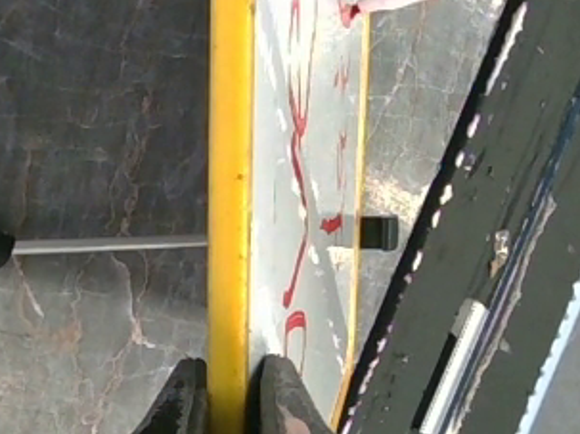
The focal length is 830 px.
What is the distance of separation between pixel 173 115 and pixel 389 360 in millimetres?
158

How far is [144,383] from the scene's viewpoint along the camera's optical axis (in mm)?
308

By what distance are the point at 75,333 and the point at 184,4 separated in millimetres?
122

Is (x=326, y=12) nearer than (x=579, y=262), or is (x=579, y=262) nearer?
(x=326, y=12)

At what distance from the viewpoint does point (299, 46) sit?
15.9 centimetres

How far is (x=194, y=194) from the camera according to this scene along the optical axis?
30.8 centimetres

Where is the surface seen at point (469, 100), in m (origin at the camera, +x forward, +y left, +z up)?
(0.384, -0.081, 0.052)

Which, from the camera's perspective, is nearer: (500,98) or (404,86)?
(404,86)

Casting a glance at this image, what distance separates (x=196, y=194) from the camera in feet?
1.012

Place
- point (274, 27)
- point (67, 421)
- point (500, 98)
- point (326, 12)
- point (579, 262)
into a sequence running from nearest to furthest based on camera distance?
point (274, 27)
point (326, 12)
point (67, 421)
point (500, 98)
point (579, 262)

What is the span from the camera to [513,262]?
0.415m

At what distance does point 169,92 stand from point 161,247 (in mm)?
56

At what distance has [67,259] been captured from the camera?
0.283 m

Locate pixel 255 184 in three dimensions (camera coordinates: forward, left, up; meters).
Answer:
(0.119, 0.005, 0.005)

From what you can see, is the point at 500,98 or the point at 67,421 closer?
the point at 67,421

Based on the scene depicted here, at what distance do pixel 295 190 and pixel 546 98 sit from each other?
0.280m

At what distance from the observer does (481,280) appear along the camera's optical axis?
406 mm

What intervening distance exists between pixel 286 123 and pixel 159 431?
62 millimetres

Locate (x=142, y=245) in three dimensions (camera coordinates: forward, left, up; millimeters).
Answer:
(293, 53, -10)

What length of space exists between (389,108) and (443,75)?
0.108 ft

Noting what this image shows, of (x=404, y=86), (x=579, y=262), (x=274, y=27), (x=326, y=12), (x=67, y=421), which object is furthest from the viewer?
(x=579, y=262)

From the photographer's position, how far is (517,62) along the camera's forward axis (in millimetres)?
396

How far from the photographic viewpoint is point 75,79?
0.275 meters
